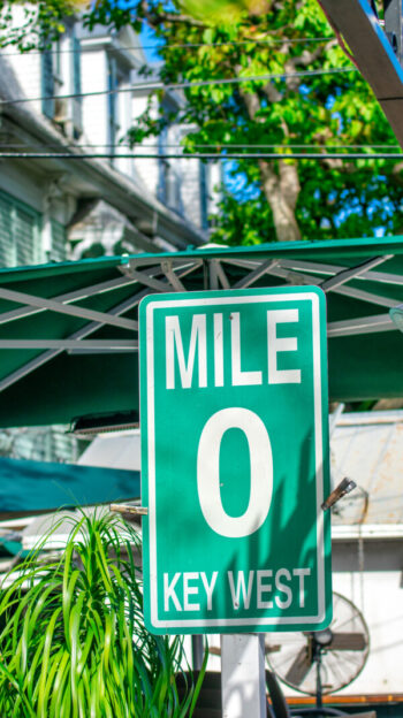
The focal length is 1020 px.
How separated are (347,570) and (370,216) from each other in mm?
7875

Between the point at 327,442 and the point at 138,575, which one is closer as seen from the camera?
the point at 327,442

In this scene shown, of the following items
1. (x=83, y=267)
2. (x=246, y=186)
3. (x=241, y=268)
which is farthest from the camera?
(x=246, y=186)

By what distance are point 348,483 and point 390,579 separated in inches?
370

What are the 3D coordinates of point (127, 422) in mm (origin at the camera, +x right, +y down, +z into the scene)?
(-505, 434, 6938)

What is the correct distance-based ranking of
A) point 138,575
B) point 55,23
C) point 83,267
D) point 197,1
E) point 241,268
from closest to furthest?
point 197,1 < point 138,575 < point 83,267 < point 241,268 < point 55,23

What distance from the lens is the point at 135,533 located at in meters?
3.41

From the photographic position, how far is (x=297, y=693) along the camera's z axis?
1091 centimetres

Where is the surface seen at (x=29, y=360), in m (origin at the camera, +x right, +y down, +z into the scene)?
(-1.09, 0.01, 6.45)

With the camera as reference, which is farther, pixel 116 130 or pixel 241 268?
pixel 116 130

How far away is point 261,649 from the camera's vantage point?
271 cm

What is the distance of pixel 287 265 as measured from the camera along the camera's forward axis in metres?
5.00

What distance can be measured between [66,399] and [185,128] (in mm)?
17683

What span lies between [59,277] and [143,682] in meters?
2.32

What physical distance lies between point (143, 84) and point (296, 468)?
56.3ft

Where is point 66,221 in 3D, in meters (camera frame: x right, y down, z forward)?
(-2.34, -2.38, 17.67)

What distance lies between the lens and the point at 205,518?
8.33 ft

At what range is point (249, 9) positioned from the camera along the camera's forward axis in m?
2.26

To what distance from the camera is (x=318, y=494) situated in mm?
2502

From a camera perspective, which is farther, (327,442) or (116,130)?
(116,130)

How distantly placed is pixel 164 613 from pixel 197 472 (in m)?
0.36

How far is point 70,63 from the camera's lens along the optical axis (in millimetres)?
18625

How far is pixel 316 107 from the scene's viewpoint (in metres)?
13.4
